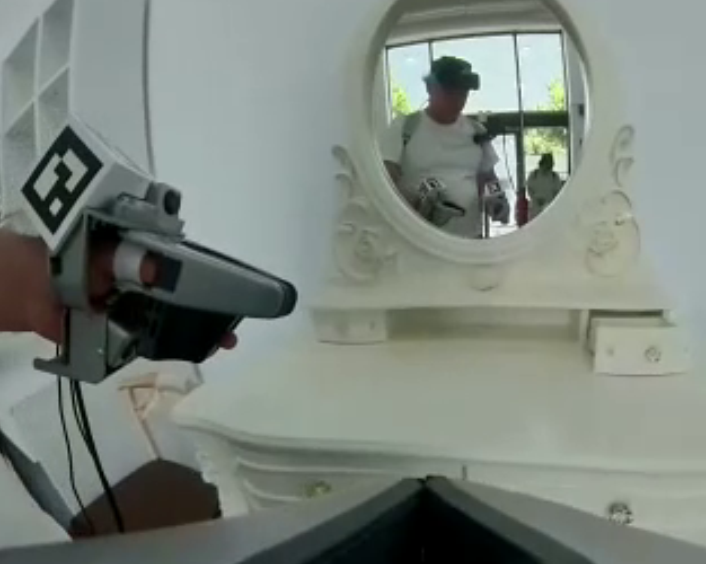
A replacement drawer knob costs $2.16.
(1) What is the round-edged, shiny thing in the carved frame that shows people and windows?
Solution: It is a mirror.
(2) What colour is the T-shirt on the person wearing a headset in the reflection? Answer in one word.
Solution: White
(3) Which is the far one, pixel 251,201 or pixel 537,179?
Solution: pixel 251,201
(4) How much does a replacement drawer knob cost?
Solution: $2.16 per knob
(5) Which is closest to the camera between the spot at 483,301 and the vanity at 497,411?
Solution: the vanity
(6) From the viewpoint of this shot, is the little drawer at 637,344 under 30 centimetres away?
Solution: no
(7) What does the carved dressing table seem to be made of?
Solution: It seems to be made of painted wood.
